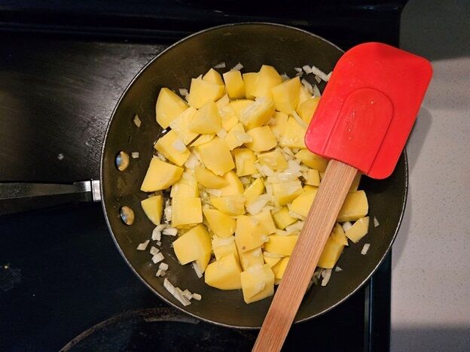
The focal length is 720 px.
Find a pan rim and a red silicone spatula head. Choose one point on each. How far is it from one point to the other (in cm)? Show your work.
Pan rim: pixel (104, 198), depth ≈ 60.9 cm
Red silicone spatula head: pixel (370, 107), depth ≈ 60.0 cm
Difference in the image plane ≈ 23.6 cm
Depth difference = 60.9 - 60.0 = 0.9 cm
Distance = √(difference in the image plane² + depth difference²) = √(23.6² + 0.9²) = 23.6 cm
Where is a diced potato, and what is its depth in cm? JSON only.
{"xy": [193, 247], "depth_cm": 63.8}
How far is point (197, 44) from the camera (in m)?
0.631
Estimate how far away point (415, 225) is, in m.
0.677
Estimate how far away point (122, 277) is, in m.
0.681
